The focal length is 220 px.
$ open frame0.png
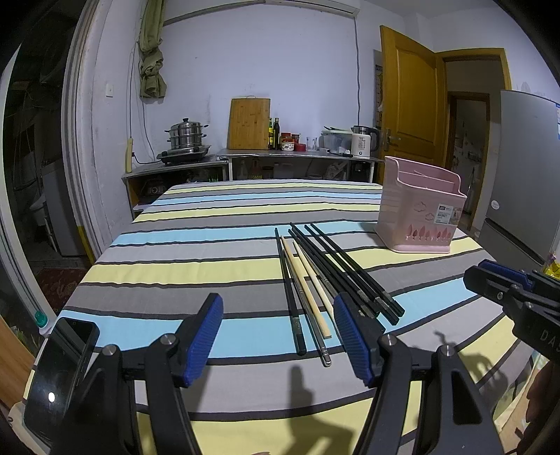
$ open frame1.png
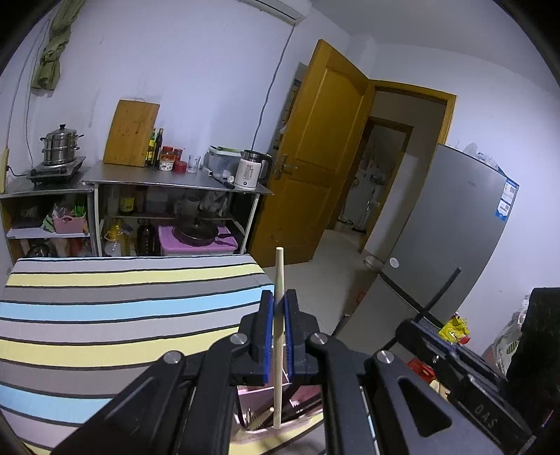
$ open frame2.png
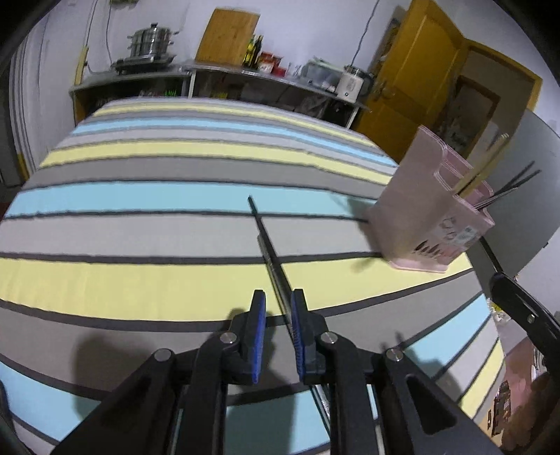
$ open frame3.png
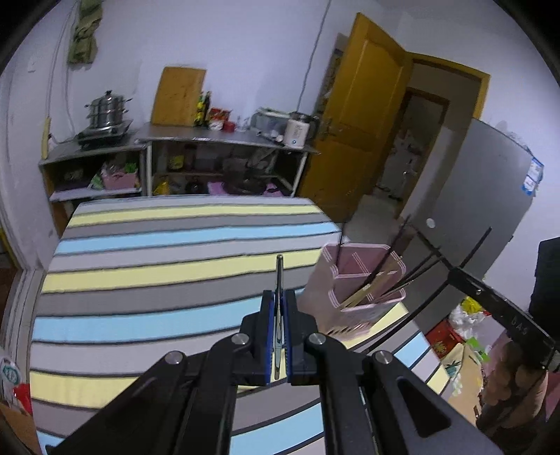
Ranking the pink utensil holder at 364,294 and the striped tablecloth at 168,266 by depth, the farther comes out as the striped tablecloth.
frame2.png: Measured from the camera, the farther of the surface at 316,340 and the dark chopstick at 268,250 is the dark chopstick at 268,250.
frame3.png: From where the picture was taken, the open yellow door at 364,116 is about 1.42m away.
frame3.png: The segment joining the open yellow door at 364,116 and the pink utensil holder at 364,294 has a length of 1.67m.
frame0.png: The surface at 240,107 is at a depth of 1.43m.
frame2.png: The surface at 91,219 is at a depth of 0.14m.
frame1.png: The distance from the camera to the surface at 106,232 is 1.10m.
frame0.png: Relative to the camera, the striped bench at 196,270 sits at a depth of 0.26m.
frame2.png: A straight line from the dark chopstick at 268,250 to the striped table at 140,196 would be 0.14m long.
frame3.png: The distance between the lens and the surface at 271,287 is 0.39m.
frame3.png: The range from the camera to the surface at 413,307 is 1.06m.
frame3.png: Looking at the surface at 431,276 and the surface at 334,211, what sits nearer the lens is the surface at 431,276.
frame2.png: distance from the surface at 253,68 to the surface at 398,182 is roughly 1.41m
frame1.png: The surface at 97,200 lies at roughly 0.80m from the camera.
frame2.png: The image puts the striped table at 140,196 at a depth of 0.18m.
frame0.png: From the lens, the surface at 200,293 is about 0.22m away.
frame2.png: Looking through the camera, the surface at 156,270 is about 0.14m away.
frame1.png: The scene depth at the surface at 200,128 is 1.31m.
